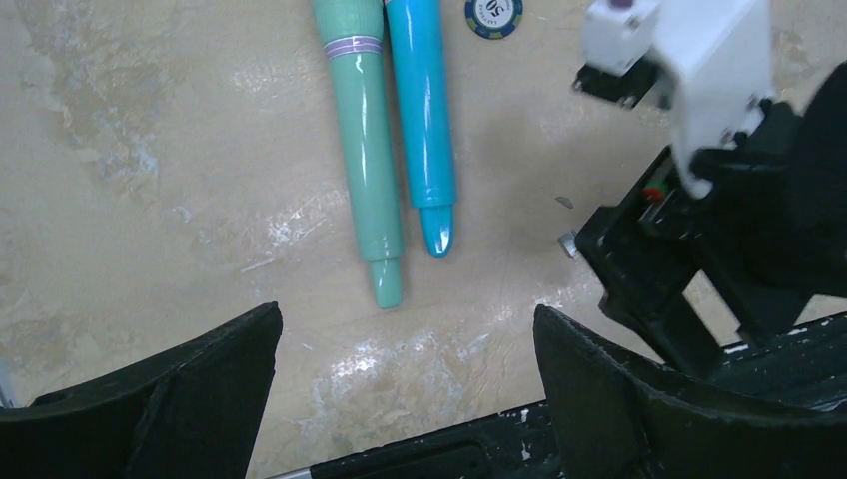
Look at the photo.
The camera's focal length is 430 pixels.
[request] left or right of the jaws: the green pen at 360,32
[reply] Left, judging by the image.
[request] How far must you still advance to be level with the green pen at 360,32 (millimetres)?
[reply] That'd be 188 millimeters.
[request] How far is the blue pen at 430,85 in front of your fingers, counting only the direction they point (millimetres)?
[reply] 174 millimeters ahead.
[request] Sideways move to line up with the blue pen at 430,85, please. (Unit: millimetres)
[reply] From here, 9 millimeters to the right.
